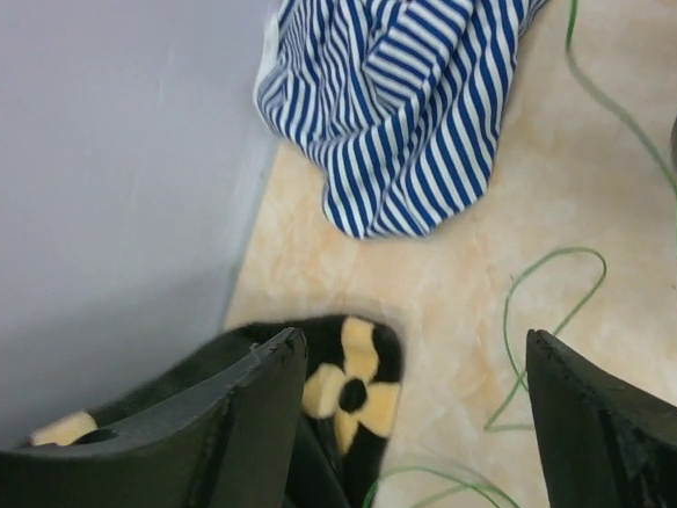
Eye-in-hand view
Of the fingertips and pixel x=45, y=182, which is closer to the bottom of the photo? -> the fingertips
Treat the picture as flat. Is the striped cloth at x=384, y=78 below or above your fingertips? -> above
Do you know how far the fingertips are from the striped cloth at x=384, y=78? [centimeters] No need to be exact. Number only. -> 22
